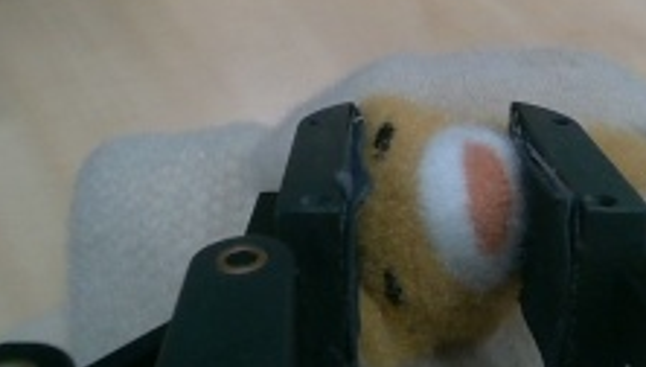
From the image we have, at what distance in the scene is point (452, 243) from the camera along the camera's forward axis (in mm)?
91

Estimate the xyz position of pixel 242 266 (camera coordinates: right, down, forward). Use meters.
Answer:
(-0.009, 0.009, 0.074)

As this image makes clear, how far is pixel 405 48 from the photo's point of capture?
0.28 m

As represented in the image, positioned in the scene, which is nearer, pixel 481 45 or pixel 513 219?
pixel 513 219

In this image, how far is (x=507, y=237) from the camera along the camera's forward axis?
91 mm

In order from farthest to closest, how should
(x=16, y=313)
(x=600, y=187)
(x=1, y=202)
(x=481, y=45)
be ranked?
(x=481, y=45) → (x=1, y=202) → (x=16, y=313) → (x=600, y=187)

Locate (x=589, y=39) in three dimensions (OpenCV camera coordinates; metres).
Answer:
(0.124, -0.067, 0.280)

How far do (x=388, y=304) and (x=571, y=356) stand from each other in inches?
1.10

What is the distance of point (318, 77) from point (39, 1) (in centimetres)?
14.0

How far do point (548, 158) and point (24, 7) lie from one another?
285 mm

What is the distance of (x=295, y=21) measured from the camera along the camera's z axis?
29.1 cm

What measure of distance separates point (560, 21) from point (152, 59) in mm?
188

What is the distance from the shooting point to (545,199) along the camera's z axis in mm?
83

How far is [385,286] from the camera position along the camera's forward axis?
96 millimetres

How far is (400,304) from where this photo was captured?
0.10m

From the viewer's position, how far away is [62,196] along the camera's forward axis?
0.26 m

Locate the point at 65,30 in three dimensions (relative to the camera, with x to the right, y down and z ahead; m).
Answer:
(-0.117, -0.070, 0.294)

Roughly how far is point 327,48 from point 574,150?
0.21 m

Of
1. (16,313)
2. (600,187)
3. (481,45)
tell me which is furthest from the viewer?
(481,45)

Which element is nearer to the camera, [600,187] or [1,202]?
[600,187]

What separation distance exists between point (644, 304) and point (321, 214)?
3.8 cm

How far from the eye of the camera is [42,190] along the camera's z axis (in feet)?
0.84

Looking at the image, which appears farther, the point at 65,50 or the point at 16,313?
the point at 65,50
